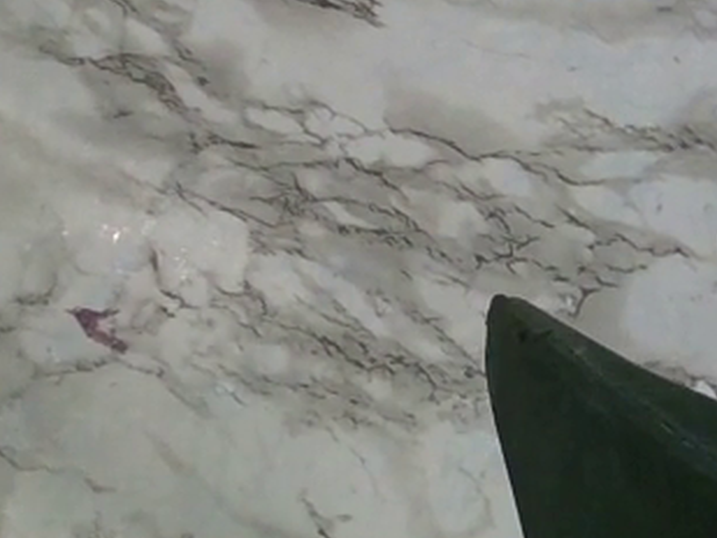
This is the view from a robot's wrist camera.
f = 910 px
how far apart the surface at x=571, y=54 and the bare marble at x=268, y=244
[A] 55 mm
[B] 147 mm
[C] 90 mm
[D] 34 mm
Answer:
[B] 147 mm
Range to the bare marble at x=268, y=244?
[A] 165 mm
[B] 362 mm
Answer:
[B] 362 mm
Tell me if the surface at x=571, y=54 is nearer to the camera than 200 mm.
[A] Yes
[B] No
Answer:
[B] No
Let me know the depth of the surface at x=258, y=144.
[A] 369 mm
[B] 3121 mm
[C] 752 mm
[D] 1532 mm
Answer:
[A] 369 mm
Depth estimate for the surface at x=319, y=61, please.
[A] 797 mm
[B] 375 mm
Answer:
[B] 375 mm
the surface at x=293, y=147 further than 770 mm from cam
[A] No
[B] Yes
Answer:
[A] No
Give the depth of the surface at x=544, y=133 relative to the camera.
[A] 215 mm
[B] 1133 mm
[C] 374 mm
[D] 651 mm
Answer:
[C] 374 mm
